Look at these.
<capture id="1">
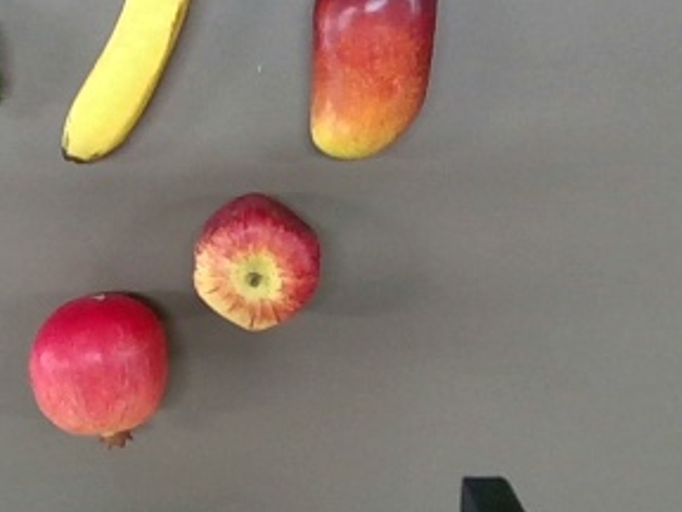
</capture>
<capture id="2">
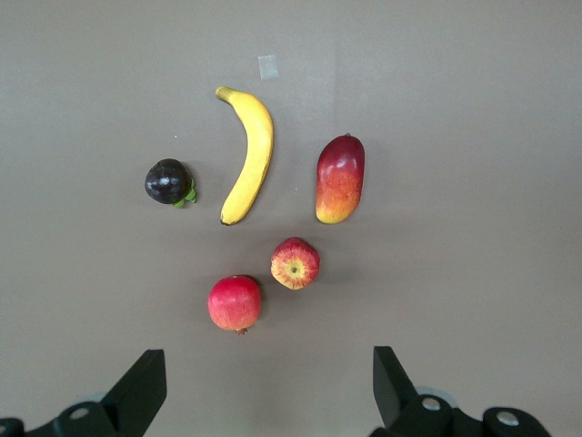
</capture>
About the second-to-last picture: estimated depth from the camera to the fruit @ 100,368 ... 48.2 cm
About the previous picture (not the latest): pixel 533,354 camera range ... 56.7 cm
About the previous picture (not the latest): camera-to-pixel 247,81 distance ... 50.6 cm
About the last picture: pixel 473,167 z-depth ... 49.8 cm
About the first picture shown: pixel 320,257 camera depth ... 54.1 cm
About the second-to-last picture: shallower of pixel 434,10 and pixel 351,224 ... Pixel 434,10
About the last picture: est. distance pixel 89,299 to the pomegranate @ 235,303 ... 26.2 cm
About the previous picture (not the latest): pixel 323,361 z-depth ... 56.2 cm
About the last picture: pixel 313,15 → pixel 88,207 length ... 42.6 cm
